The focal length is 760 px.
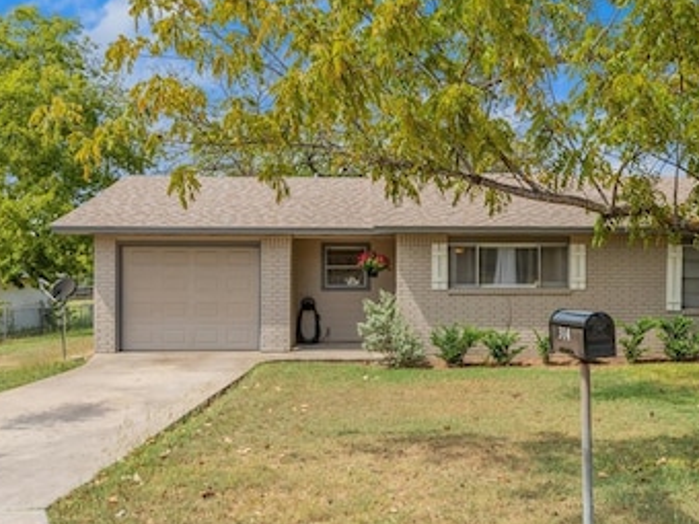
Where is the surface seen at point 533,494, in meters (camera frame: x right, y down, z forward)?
(1.33, 1.67, 5.36)

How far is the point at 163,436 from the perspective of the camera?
7740 millimetres

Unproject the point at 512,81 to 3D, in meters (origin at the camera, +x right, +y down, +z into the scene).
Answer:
(1.23, -1.36, 5.57)

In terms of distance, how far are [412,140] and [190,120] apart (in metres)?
1.87

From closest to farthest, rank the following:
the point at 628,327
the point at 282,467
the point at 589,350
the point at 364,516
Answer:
the point at 589,350 → the point at 364,516 → the point at 282,467 → the point at 628,327

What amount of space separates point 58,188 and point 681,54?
83.5ft

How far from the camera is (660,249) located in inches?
570

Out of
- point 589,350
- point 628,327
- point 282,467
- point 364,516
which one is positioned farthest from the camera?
point 628,327

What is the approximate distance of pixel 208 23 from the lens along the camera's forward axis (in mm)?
5728

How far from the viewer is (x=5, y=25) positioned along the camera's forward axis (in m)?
29.6

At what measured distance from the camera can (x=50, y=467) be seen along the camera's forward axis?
21.9 ft

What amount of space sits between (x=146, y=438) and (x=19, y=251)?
21105mm

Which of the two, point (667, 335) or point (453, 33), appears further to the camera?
point (667, 335)

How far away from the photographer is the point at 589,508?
4.23 meters

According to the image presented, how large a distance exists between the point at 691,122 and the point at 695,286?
10.8 m

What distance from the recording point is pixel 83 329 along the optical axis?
2506cm

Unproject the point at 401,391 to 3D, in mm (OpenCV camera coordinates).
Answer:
(759, 1822, 10699)

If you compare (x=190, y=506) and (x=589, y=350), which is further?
(x=190, y=506)

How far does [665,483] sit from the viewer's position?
5.47 meters

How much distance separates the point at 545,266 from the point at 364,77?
409 inches

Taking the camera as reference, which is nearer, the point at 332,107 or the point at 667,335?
the point at 332,107

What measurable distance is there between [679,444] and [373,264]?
970 centimetres

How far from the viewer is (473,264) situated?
48.4 feet
